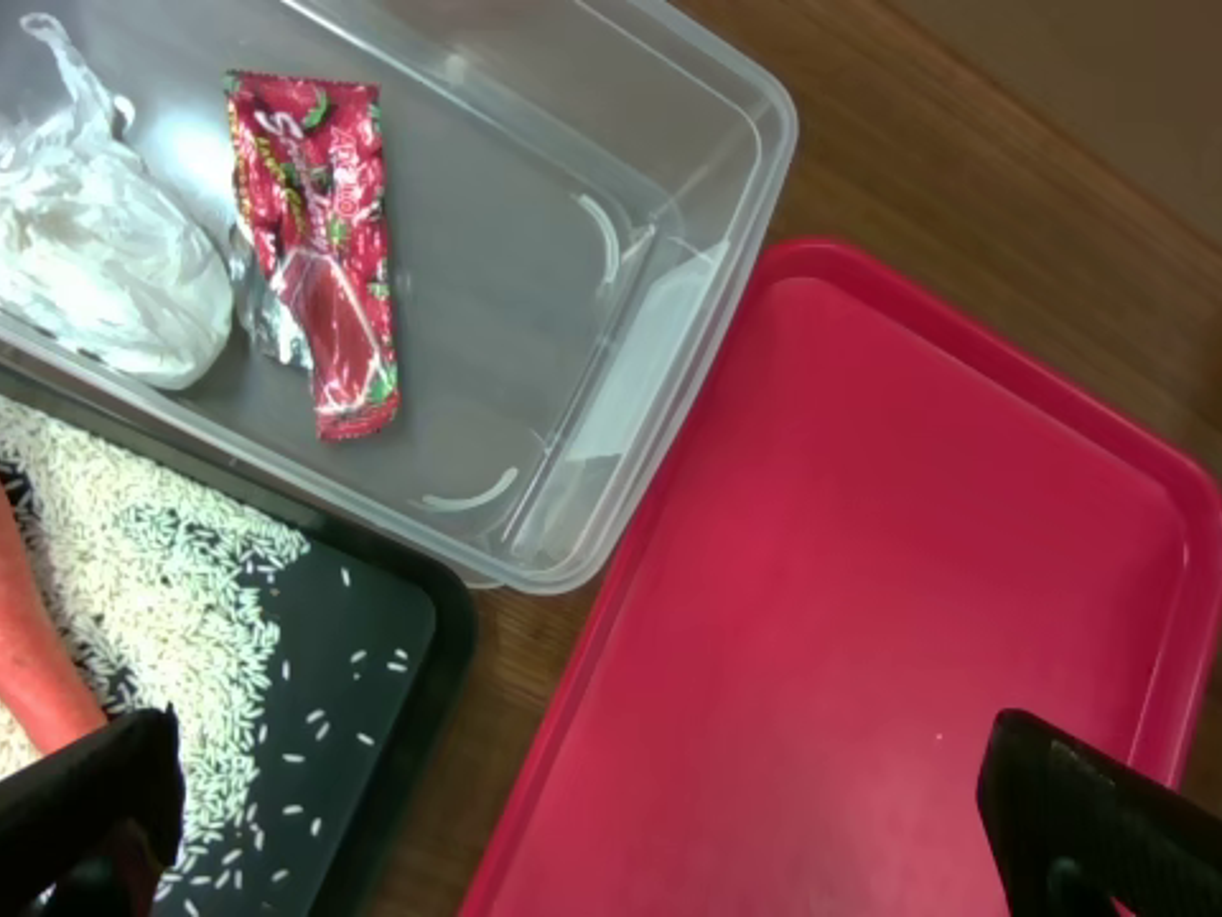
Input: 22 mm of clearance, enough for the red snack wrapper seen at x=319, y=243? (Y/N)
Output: N
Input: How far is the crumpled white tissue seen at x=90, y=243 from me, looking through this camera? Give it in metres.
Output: About 0.260 m
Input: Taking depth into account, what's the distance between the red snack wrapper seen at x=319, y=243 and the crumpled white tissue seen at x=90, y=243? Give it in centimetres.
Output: About 7.6 cm
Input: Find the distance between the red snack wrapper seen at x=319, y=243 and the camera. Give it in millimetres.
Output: About 308 mm
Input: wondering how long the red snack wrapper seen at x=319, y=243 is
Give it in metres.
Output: About 0.136 m
